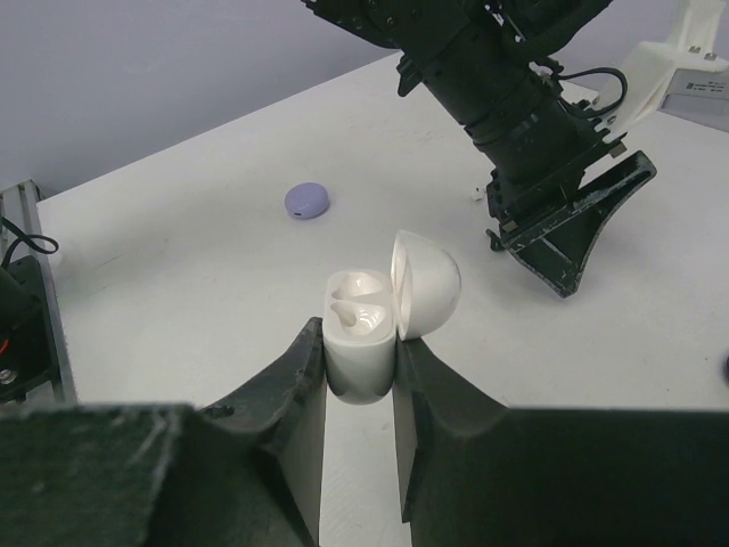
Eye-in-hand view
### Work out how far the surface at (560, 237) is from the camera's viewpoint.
31.2 centimeters

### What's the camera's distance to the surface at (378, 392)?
12.4 centimeters

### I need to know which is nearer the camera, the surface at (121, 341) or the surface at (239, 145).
The surface at (121, 341)

